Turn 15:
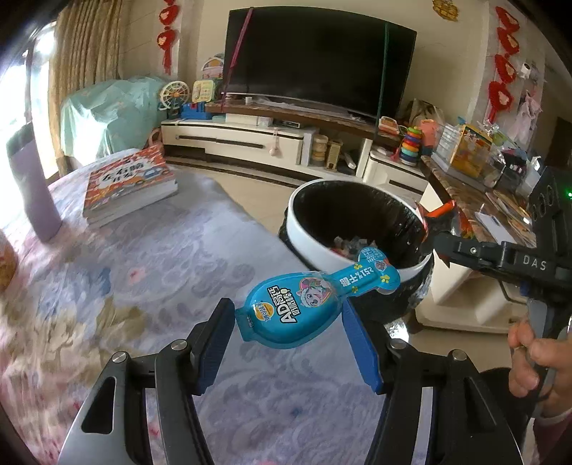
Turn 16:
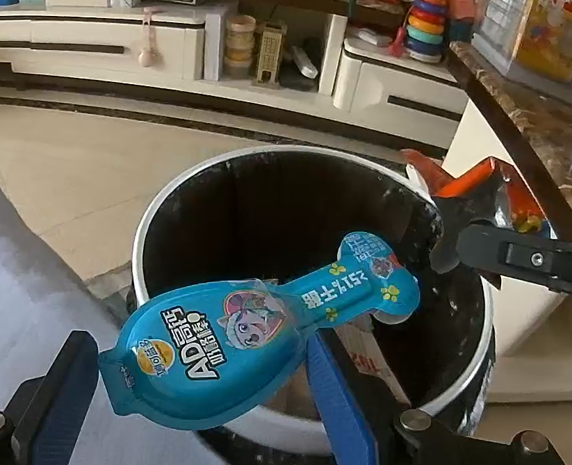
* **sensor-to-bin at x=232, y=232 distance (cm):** 27.6
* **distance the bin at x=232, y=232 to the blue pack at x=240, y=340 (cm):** 17.5
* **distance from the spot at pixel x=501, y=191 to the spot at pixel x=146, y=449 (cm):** 16.8
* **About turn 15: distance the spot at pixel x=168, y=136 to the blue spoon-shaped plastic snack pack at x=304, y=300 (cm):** 171.7
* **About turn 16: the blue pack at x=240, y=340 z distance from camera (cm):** 10.5
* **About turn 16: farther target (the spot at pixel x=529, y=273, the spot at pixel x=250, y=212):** spot at pixel x=250, y=212
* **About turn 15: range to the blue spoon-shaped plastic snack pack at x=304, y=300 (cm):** 10.6
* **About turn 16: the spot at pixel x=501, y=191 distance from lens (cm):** 15.1
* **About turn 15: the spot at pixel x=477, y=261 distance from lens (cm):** 11.0
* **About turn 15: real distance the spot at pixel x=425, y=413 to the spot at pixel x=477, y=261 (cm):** 13.3
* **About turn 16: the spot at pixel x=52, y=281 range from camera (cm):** 19.5
